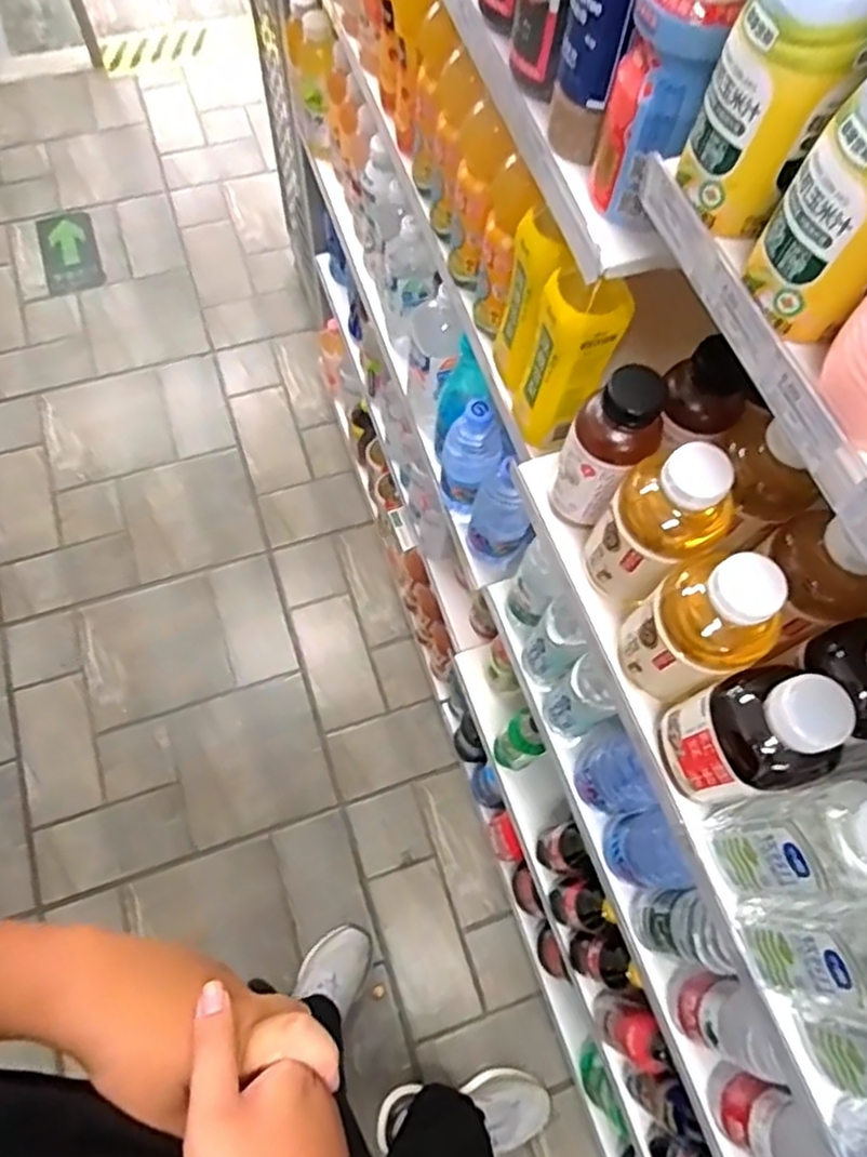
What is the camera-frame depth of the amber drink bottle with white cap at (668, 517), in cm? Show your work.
Edge pixels: (587, 573), (731, 462)
Actual span parallel to the image plane: about 12.6 cm
Span in pixels = sqrt((731 - 587)^2 + (573 - 462)^2) = 182 px
Focal length: about 710 px
Distance = focal length * actual span / span in pixels = 710 * 12.6 / 182 = 49.2 cm
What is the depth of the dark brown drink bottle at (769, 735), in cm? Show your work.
Edge pixels: (662, 752), (856, 711)
Actual span parallel to the image plane: about 12.2 cm
Span in pixels = sqrt((856 - 662)^2 + (752 - 711)^2) = 198 px
Distance = focal length * actual span / span in pixels = 710 * 12.2 / 198 = 43.7 cm
